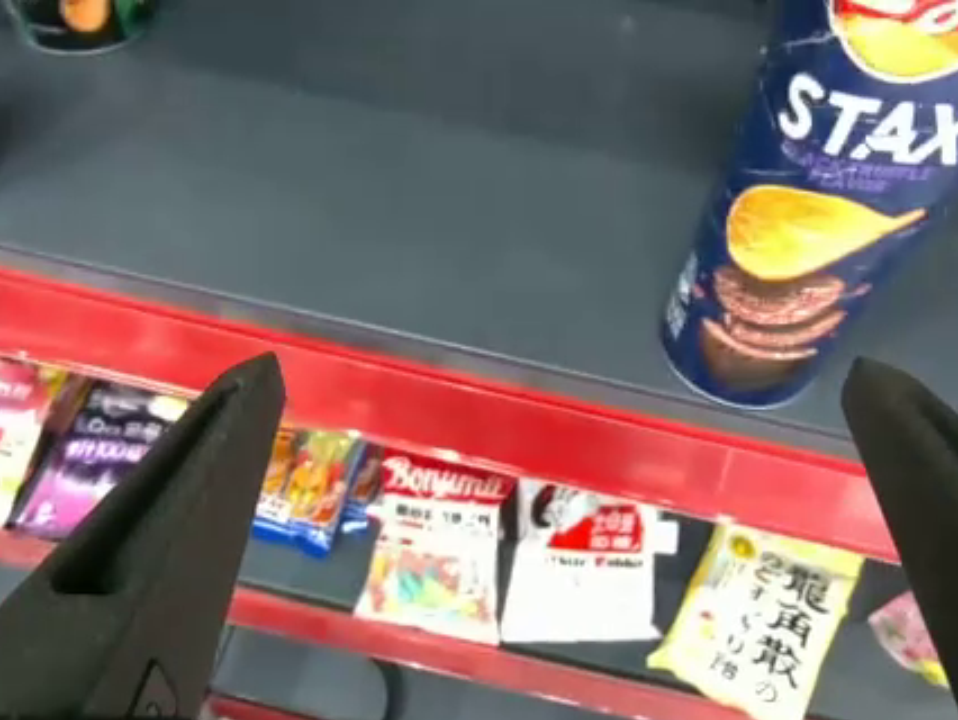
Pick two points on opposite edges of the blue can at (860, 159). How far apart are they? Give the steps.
Real size ≈ 5.8 cm
Endpoints: (761, 77), (928, 215)
Apparent size = √((928 - 761)² + (215 - 77)²) = 217 px
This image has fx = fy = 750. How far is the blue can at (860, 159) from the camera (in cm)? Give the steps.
Distance = focal length · real size / apparent size = 750 · 5.8 / 217 = 20.0 cm
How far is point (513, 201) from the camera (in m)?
0.340
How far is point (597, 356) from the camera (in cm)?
29.2
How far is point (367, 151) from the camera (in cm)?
35.2
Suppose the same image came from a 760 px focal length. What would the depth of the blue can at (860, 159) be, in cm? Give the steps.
Distance = focal length · real size / apparent size = 760 · 5.8 / 217 = 20.3 cm
